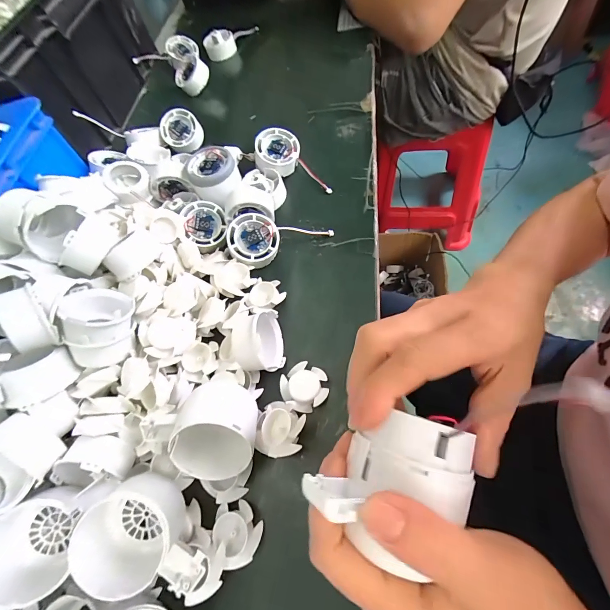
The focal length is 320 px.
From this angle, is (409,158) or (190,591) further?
(409,158)

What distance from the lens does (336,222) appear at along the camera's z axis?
365mm

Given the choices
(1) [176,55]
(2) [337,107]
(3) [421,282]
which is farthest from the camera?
(3) [421,282]

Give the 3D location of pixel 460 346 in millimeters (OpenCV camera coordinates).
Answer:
(74, 19, 152)

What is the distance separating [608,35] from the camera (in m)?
1.645

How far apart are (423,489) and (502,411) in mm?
64

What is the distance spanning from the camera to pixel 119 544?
0.761 ft

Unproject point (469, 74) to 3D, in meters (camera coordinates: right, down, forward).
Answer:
(0.344, -0.482, 0.671)

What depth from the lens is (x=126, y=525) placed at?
24.0cm

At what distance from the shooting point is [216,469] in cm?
23.9

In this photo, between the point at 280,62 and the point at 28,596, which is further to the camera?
the point at 280,62

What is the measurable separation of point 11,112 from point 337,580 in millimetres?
553

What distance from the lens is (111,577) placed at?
20.9cm

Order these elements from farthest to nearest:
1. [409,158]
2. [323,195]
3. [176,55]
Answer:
[409,158] → [176,55] → [323,195]

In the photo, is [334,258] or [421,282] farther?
[421,282]

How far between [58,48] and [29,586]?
57.6 centimetres

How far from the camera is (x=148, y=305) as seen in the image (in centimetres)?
28.6

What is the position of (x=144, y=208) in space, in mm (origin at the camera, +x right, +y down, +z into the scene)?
(-172, -103, 344)

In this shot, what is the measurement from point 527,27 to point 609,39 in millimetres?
1775

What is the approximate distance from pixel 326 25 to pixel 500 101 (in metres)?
0.442

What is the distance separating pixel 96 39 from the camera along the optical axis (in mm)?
478

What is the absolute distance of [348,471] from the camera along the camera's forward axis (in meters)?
0.158

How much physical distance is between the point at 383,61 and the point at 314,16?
8.20 inches
